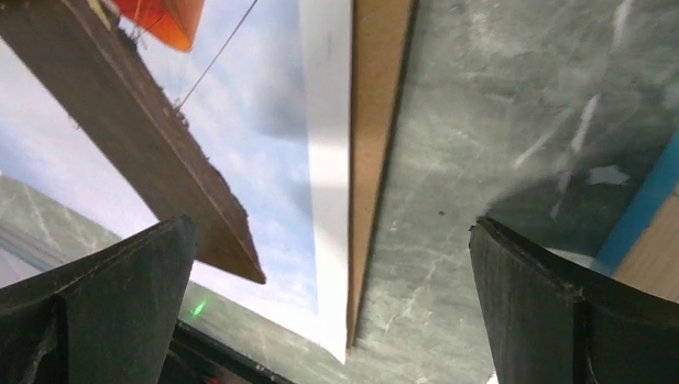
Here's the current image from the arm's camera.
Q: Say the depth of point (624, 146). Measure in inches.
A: 4.4
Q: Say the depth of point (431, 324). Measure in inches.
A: 8.1
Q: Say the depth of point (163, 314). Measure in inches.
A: 5.0
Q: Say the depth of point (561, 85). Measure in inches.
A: 4.3
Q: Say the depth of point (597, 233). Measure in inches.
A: 5.2
